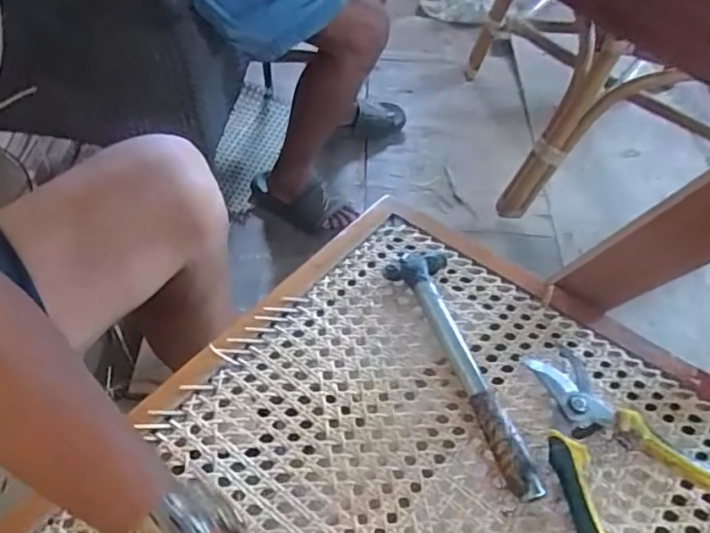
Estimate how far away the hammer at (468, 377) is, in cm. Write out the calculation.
Opposite edges: (407, 253), (545, 493)
True size across the view ≈ 22.6 cm
Size in the image = √((545 − 407)² + (493 − 253)²) = 277 px
Focal length ≈ 590 px
Depth = focal length × true size / size in the image = 590 × 22.6 / 277 = 48.1 cm
